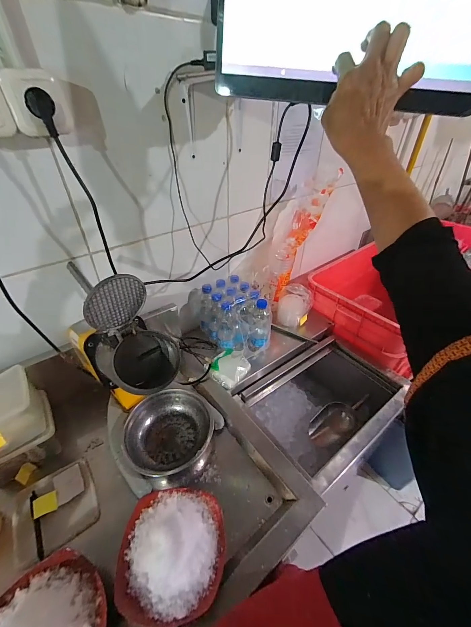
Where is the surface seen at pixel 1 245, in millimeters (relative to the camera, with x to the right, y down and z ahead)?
(-405, -118, 462)

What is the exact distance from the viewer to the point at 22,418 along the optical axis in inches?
21.07

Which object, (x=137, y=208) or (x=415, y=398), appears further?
(x=137, y=208)

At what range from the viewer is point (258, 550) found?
48.0 cm

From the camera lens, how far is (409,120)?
114.3cm

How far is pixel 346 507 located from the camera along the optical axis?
3.946ft

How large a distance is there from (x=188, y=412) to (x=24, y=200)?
57.1 centimetres

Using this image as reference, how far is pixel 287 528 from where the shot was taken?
50.0cm

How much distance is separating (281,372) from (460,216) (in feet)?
5.242

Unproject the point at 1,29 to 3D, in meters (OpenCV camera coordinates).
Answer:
(-0.334, -0.405, 0.380)

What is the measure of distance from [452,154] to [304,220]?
1746 millimetres

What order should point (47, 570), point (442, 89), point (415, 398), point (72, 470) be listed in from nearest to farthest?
point (415, 398) < point (442, 89) < point (47, 570) < point (72, 470)

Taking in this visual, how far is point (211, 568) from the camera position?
16.99 inches

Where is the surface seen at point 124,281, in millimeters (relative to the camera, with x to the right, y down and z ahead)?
(-174, -50, 417)

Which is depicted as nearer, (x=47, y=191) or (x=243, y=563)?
(x=243, y=563)

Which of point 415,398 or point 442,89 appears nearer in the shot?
point 415,398

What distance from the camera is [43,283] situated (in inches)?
23.84

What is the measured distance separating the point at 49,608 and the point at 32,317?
1.678 ft

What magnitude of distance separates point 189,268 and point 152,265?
115 mm

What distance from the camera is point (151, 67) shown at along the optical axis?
51.5 centimetres

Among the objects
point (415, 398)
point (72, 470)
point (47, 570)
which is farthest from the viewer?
point (72, 470)

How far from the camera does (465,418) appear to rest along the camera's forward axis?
22.2 centimetres

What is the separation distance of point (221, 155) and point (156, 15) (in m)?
0.273
